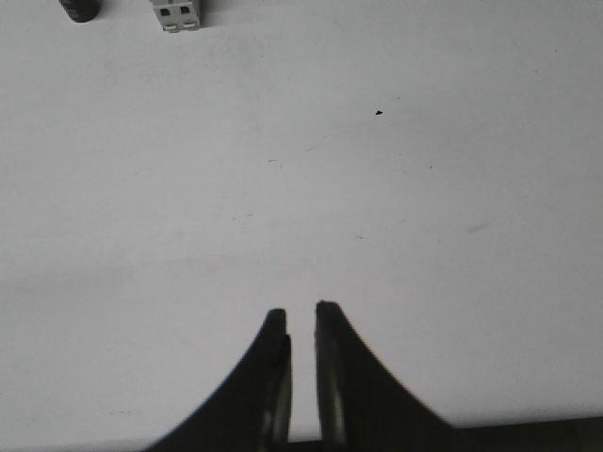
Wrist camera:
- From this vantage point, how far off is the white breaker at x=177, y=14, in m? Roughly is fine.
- 0.41 meters
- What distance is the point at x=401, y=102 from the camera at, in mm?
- 382 millimeters
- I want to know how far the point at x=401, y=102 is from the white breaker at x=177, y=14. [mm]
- 212 millimeters
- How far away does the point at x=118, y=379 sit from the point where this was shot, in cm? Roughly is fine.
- 31 centimeters
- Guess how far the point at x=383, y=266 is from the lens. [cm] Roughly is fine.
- 33 centimeters
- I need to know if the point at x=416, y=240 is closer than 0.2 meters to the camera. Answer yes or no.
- No
